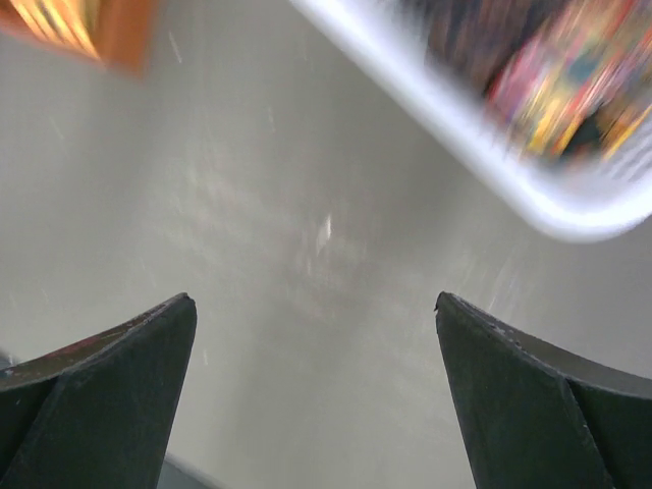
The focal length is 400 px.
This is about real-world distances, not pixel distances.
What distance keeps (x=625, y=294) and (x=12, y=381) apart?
1.211 ft

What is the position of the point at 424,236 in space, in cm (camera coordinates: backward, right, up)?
(-33.6, 8.3, 0.9)

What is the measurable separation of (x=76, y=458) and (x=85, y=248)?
0.415 meters

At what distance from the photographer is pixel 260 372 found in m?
0.393

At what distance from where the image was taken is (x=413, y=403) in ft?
1.175

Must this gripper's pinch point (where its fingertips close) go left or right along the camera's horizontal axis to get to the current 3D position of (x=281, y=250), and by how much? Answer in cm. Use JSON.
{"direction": "left", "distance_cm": 3.7}

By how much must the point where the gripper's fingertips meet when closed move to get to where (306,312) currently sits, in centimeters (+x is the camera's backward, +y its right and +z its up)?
(-22.3, -1.5, -4.0)

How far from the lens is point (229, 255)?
385mm

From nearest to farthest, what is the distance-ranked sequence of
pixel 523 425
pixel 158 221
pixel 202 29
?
pixel 523 425 < pixel 202 29 < pixel 158 221

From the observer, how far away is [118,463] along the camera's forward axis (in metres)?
0.092

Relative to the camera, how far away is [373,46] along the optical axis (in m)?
0.269

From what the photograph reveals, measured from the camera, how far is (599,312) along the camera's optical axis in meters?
0.309

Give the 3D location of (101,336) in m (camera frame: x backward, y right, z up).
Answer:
(-0.100, -0.057, -0.022)

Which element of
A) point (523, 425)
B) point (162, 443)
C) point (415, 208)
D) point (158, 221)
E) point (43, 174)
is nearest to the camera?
point (523, 425)

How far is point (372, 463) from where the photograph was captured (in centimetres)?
37.6

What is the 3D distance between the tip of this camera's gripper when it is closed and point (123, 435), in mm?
75

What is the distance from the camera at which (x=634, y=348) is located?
30.7cm

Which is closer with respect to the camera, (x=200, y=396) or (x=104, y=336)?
(x=104, y=336)

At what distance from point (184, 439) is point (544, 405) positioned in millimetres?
438

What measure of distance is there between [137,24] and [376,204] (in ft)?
0.872

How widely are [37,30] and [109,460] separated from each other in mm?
395

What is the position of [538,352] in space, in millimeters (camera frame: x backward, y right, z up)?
(-91, 49, -24)

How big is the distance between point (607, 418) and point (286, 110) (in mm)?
336

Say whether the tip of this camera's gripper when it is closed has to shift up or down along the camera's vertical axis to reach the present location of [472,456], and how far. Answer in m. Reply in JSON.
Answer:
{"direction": "down", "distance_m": 0.041}

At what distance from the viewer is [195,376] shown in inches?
16.28

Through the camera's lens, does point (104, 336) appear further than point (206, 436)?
No
